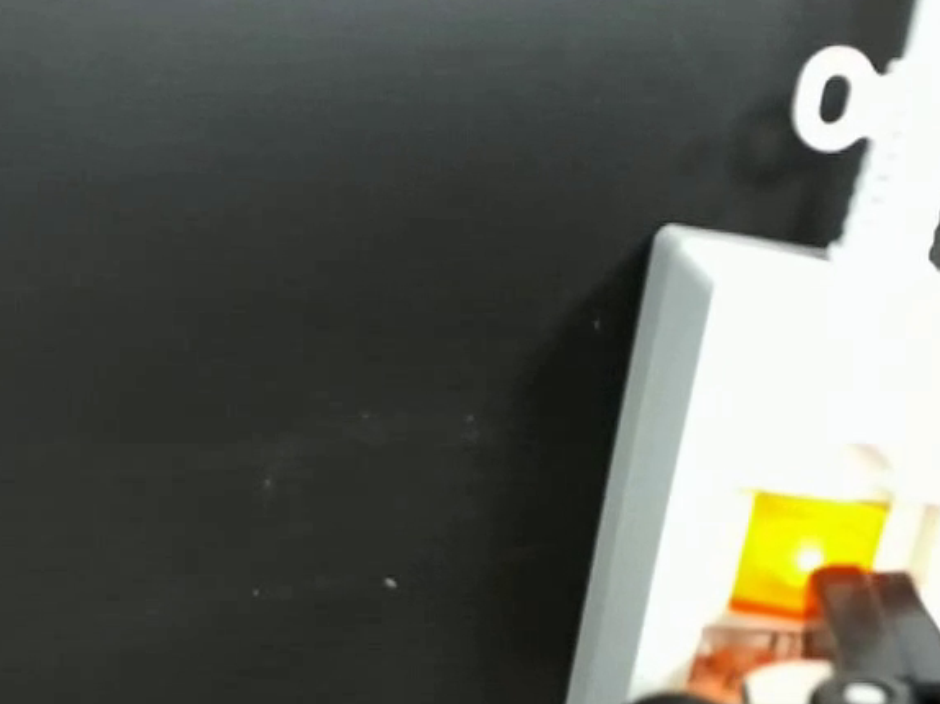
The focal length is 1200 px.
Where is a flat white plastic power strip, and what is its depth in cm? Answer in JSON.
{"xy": [839, 370], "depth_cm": 16.5}
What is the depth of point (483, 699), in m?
0.22
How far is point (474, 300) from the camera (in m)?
0.19
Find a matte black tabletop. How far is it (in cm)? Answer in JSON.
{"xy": [89, 411], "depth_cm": 18.1}
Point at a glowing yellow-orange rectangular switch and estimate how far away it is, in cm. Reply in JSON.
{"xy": [793, 539], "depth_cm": 17.6}
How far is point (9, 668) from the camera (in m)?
0.20
